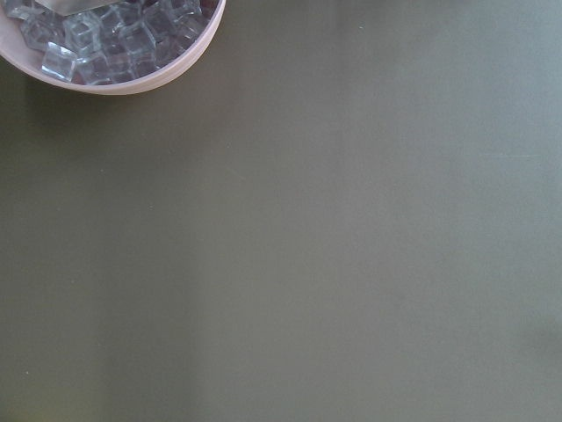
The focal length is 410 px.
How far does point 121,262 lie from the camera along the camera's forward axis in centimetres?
38.8

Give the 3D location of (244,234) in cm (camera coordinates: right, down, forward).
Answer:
(-3.6, 2.4, 39.3)

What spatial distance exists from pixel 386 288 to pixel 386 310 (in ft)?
0.070

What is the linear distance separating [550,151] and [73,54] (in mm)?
452

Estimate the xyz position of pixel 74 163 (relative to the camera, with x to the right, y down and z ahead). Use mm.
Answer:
(-198, -44, 387)

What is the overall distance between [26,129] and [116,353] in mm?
230

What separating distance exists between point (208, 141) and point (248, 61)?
0.290 ft

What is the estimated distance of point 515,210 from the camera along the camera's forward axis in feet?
1.330

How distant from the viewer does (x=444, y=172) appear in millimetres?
403

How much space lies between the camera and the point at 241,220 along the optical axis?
0.393m

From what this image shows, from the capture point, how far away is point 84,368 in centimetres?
38.4

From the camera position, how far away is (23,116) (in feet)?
1.267

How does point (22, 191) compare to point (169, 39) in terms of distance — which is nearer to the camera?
point (169, 39)

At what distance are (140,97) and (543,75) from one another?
0.402m

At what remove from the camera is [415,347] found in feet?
1.306

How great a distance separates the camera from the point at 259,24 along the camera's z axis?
15.66 inches

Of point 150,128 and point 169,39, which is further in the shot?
point 150,128

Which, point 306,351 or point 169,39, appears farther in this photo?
point 306,351

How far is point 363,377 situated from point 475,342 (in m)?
0.117

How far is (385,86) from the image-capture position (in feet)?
1.319

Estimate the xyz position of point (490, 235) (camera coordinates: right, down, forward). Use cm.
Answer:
(20.7, 2.5, 40.4)
